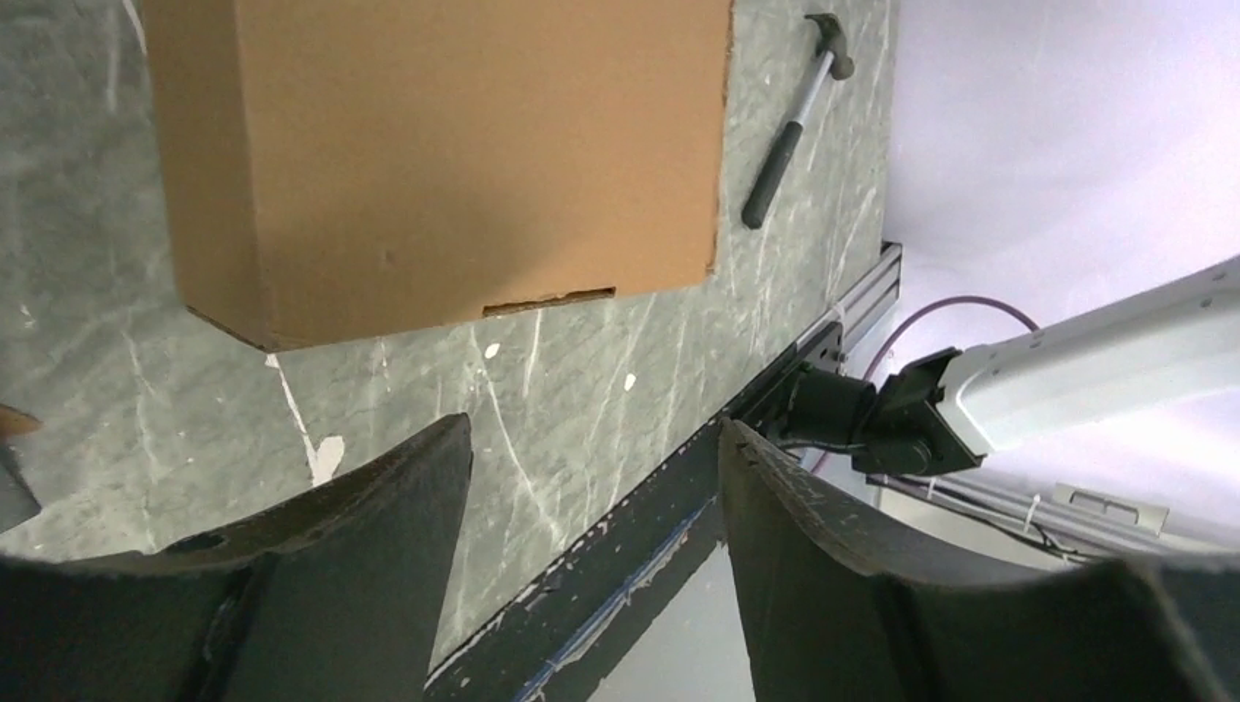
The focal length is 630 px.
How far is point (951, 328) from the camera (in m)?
0.724
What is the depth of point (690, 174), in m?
0.251
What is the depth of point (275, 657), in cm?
6.6
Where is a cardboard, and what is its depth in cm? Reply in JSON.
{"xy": [440, 160], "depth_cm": 16.3}
